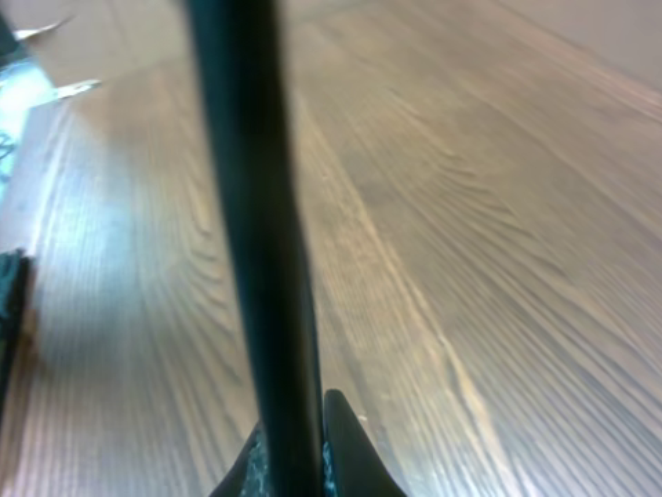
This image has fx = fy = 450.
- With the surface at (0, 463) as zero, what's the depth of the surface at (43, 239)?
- 6.8 in
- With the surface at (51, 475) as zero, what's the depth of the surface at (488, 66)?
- 11.2 in
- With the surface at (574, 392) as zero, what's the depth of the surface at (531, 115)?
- 8.4 in
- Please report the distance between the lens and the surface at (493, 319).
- 14.3 in
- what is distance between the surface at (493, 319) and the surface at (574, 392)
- 3.0 in
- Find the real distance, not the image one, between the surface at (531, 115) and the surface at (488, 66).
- 4.9 in
